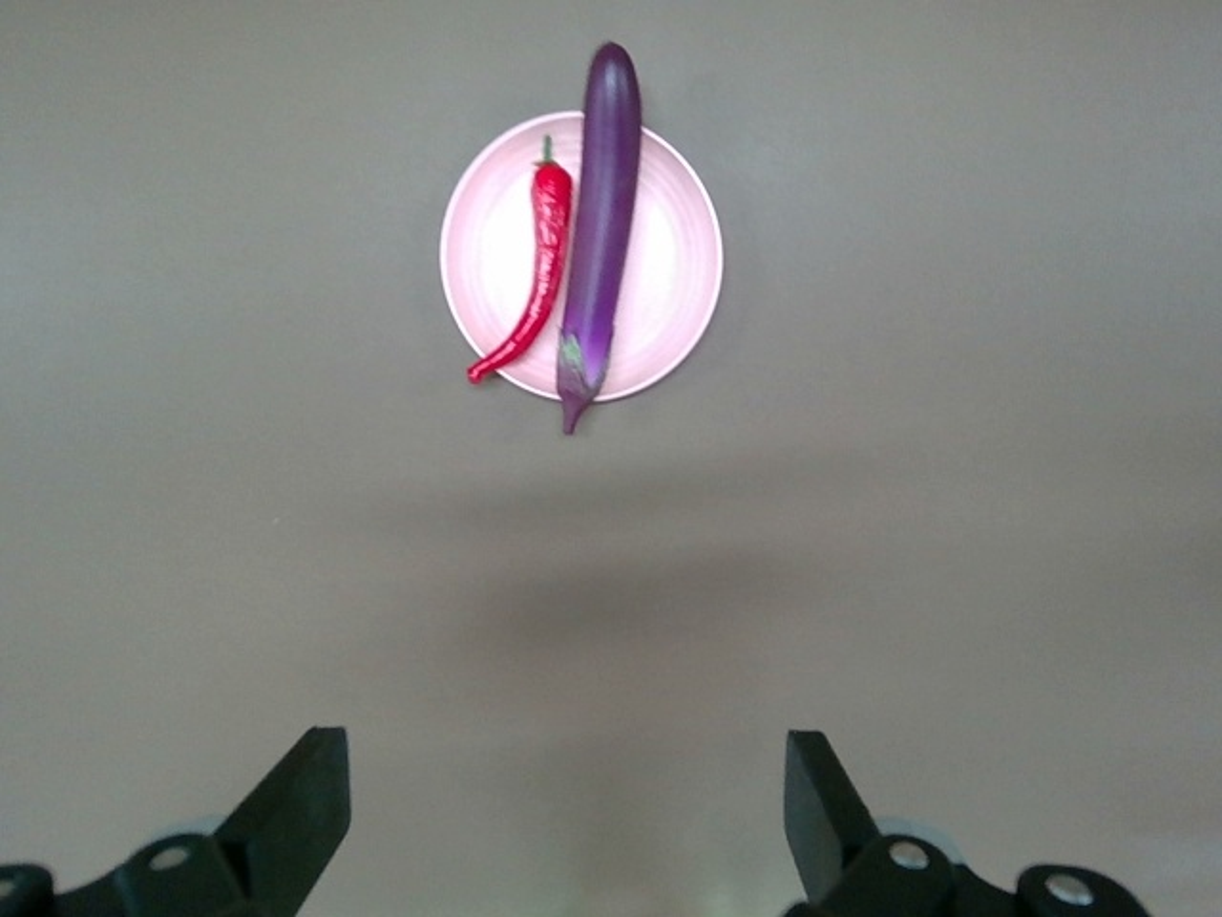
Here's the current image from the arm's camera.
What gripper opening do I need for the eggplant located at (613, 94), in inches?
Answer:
Around 1.4 inches across.
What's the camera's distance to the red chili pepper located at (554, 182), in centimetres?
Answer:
Approximately 50.7 centimetres.
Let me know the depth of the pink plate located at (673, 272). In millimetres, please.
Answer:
535 millimetres or so.
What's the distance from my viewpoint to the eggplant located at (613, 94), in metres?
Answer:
That's 0.466 metres.
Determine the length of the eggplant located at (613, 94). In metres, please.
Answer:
Roughly 0.237 metres at its longest.
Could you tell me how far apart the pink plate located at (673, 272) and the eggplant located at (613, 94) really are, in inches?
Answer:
Just about 4.9 inches.
